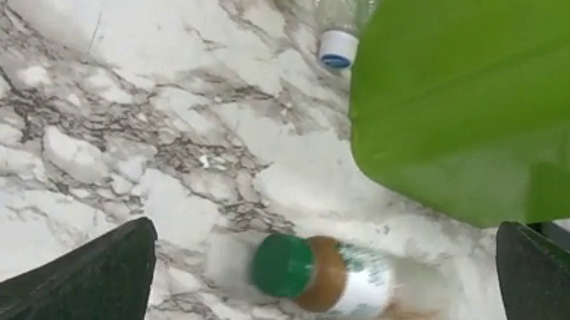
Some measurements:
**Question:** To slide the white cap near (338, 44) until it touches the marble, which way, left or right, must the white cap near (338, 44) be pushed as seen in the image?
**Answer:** left

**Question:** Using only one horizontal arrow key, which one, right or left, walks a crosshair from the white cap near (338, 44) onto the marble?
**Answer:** left

